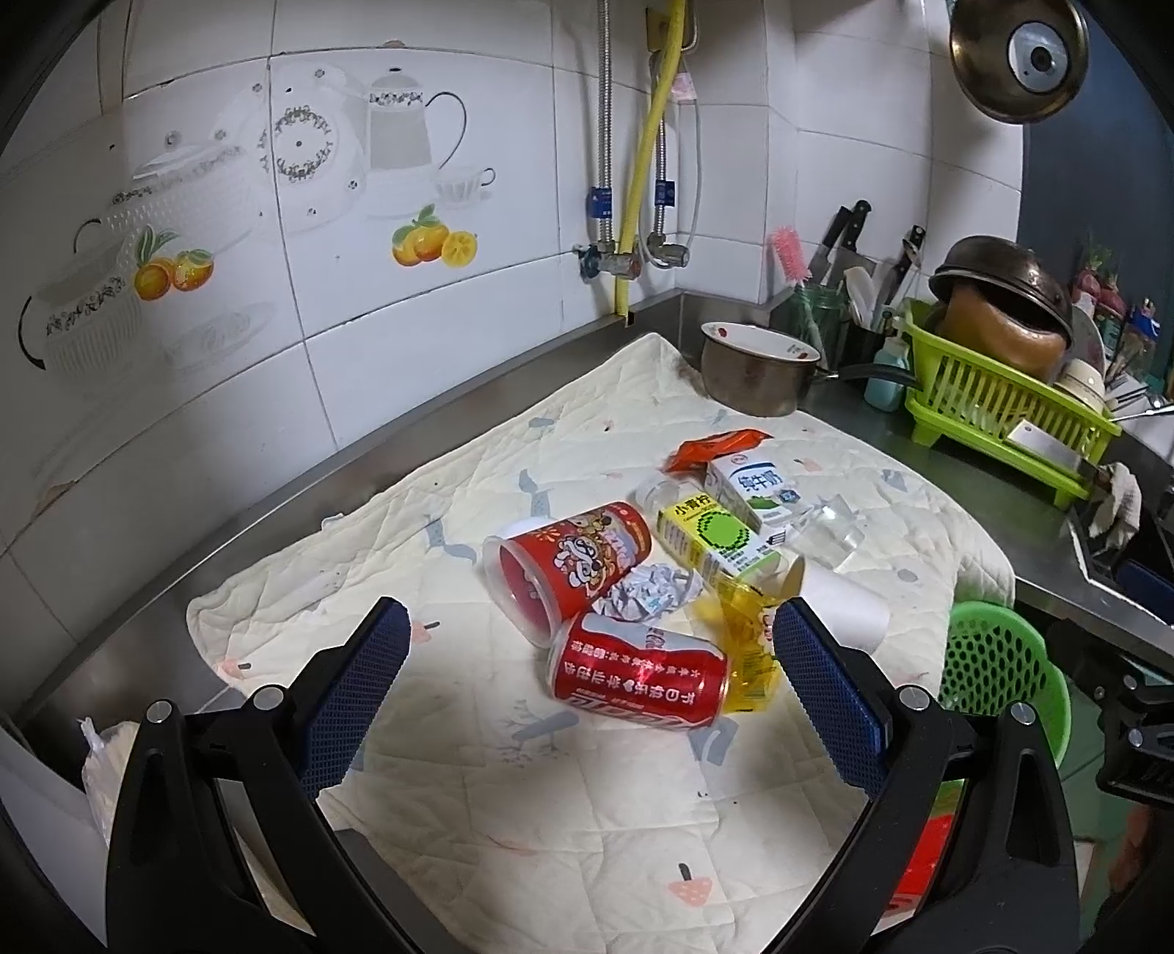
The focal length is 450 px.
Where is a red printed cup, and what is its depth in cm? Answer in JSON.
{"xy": [548, 574], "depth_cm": 29.5}
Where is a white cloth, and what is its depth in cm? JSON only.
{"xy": [544, 826], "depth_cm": 22.0}
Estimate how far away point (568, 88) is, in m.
0.394
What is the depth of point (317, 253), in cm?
27.8
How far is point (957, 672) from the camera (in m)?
0.437
